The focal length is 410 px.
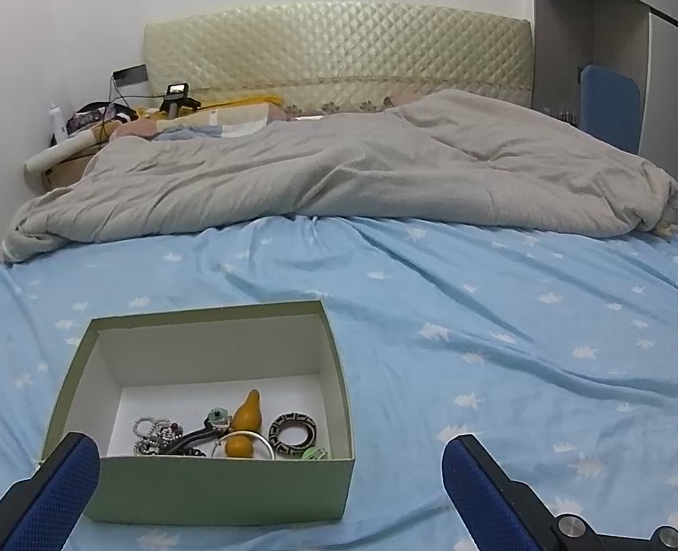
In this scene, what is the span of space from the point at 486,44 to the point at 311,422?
5.906ft

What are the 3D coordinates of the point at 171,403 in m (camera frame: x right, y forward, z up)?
(-0.178, 0.403, -0.138)

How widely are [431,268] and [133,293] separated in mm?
460

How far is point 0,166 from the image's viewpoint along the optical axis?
42.47 inches

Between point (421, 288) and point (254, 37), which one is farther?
point (254, 37)

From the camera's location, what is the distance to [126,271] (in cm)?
63.2

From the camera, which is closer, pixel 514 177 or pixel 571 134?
pixel 514 177

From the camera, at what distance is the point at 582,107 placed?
4.402ft

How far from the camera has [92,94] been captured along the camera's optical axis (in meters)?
1.572

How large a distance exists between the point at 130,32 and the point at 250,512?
6.368 ft

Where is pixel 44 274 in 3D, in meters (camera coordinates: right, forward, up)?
(-0.548, 0.633, 0.014)

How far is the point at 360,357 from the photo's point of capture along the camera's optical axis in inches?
18.60

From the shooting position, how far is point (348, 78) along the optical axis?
5.314 ft

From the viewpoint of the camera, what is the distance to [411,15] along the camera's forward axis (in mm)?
1489

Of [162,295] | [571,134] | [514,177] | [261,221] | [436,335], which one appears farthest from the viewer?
[571,134]

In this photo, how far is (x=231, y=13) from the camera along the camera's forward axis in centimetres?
144.1

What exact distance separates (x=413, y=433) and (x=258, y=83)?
1.600m

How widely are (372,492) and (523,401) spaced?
0.670 ft

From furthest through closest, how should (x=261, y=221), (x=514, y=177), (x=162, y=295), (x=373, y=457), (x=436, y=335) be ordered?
(x=514, y=177) → (x=261, y=221) → (x=162, y=295) → (x=436, y=335) → (x=373, y=457)

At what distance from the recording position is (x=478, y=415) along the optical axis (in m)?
0.400

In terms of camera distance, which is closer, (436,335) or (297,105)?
(436,335)

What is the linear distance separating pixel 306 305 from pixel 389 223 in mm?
392

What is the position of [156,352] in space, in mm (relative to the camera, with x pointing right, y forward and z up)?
(-188, 392, -78)
